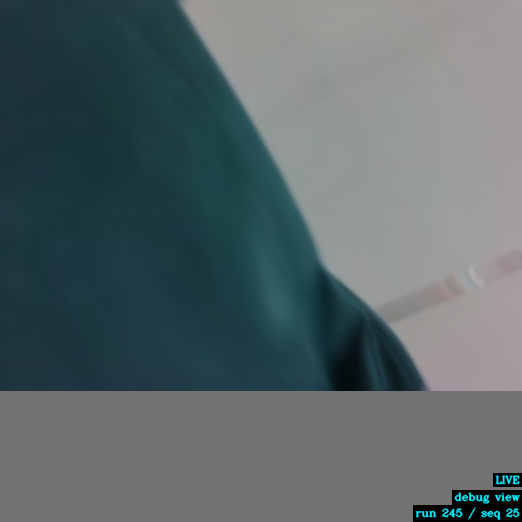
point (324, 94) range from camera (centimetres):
80.8
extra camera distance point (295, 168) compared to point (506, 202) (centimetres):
11.6
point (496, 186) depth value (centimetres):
69.1
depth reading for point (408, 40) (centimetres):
77.9
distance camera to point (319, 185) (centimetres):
77.7
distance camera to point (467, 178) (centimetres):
70.5
